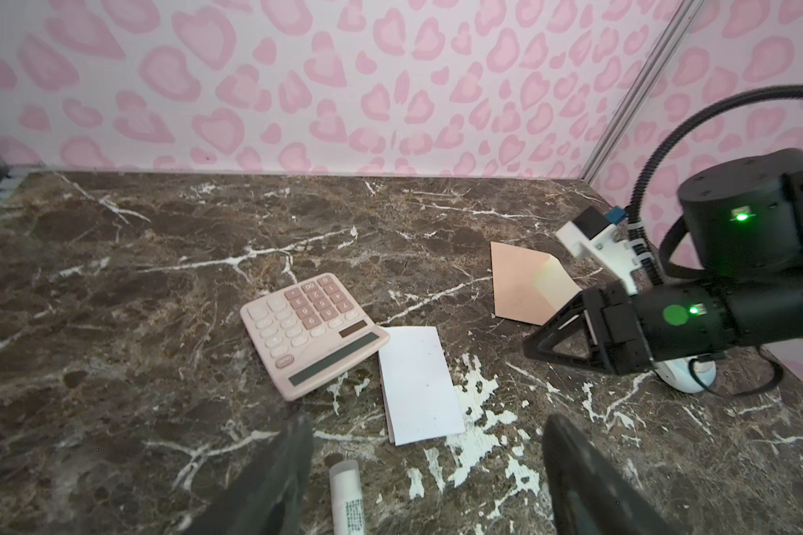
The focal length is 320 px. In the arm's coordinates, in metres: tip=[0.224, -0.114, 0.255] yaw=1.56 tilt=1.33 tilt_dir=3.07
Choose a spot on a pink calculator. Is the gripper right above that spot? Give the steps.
Pink calculator: pixel (313, 334)
Spot straight below the gripper: below the picture
Offset right in the picture: about -0.068 m
Offset up in the picture: about 0.172 m
Picture right, in the arm's axes = (cos(yaw), sin(yaw)) = (cos(1.56), sin(1.56)) = (0.011, 1.000)
Picture up, in the arm's axes = (-sin(yaw), cos(yaw)) = (-1.000, 0.011)
Move = offset right * picture right + offset up * picture up = -0.068 * (0.011, 1.000) + 0.172 * (-1.000, 0.011) = (-0.173, -0.066) m
New position = tip + move = (0.224, -0.114) + (-0.173, -0.066) = (0.051, -0.180) m
Length of the move = sqrt((-0.173)^2 + (-0.066)^2) = 0.185 m
Lined up (within 0.02 m)? 0.185 >= 0.02, so no
